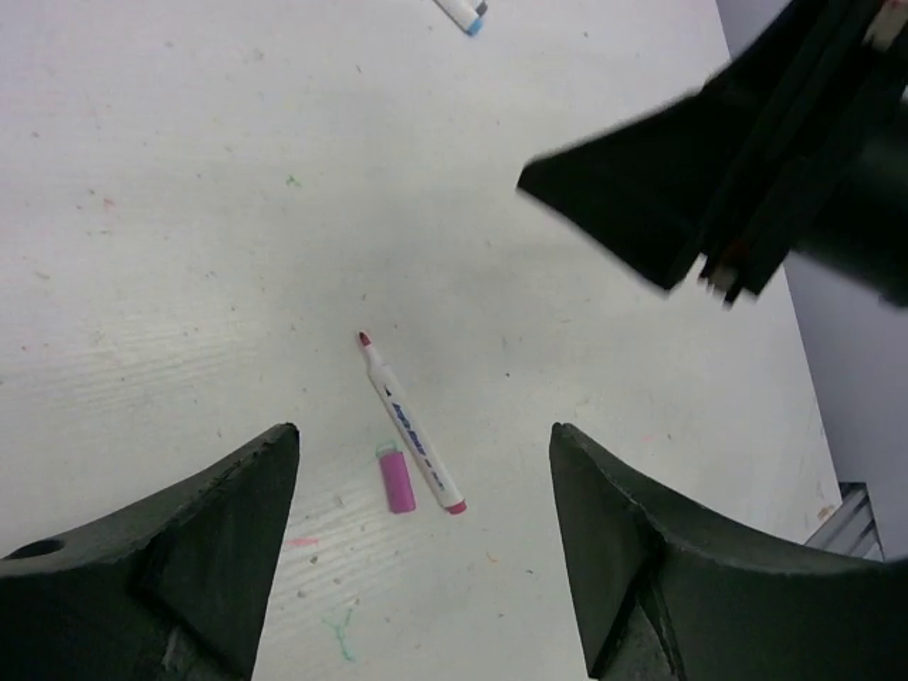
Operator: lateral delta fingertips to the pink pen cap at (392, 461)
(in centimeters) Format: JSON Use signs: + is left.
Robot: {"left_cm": 2.8}
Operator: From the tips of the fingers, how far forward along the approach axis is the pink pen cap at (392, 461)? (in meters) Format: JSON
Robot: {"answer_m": 0.065}
